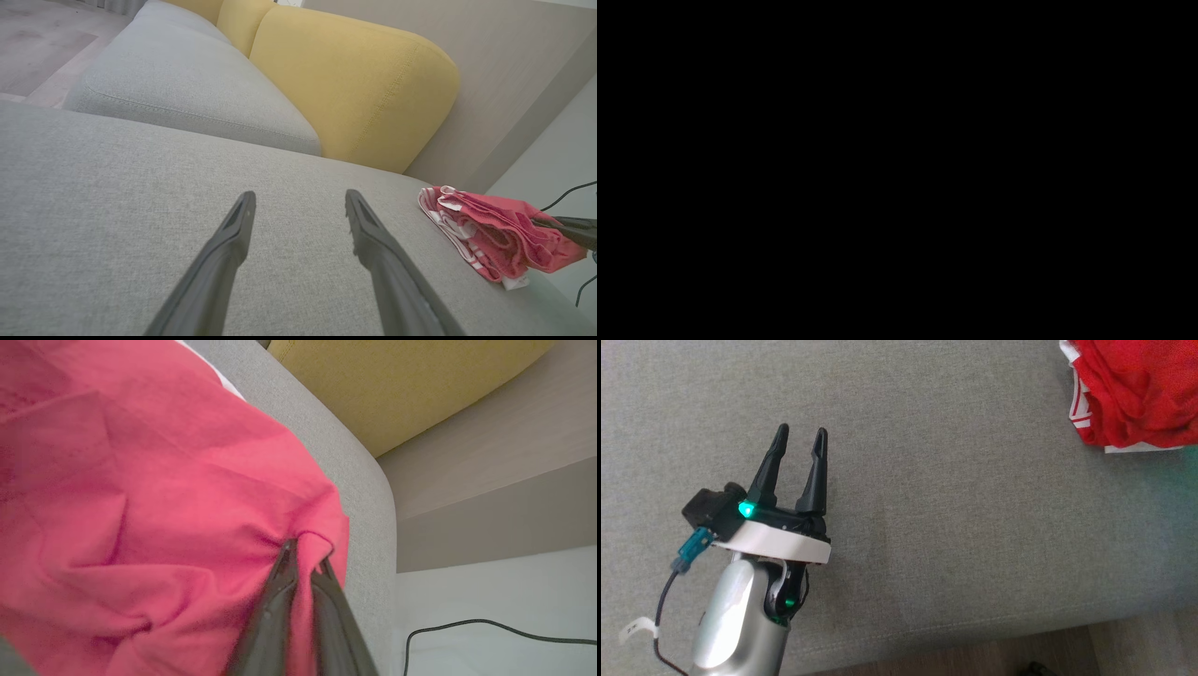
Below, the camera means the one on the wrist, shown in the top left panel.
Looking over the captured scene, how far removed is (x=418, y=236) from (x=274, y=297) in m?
0.227

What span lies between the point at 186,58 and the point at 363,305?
711 millimetres

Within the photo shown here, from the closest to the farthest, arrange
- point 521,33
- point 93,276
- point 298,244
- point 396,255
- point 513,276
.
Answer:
point 396,255 → point 93,276 → point 298,244 → point 513,276 → point 521,33

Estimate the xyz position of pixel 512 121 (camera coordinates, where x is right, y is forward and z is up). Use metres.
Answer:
(0.571, 0.586, 0.150)

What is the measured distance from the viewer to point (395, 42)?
57.0 cm

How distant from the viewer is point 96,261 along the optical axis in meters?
0.127

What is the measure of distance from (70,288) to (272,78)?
108.0 cm

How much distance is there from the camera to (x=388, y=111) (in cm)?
58.4

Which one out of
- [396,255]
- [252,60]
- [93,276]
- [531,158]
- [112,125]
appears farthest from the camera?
[252,60]

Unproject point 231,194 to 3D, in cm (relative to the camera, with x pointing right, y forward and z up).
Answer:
(-6.5, 22.0, -1.6)

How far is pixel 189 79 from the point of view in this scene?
50.2 centimetres

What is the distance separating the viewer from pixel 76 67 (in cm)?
108.9

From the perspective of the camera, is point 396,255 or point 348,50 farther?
point 348,50

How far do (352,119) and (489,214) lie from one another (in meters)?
0.411

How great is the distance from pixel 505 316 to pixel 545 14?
755 millimetres

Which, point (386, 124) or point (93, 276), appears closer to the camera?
point (93, 276)

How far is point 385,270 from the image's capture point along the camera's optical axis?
0.068 meters

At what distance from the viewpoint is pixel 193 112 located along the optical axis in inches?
17.64

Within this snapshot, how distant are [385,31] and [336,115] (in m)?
0.256

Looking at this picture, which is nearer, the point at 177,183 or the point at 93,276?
the point at 93,276

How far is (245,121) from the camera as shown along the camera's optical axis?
50.8 centimetres

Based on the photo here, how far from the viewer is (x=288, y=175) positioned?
301 mm

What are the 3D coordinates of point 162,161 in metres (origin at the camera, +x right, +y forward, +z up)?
(-0.134, 0.223, 0.016)
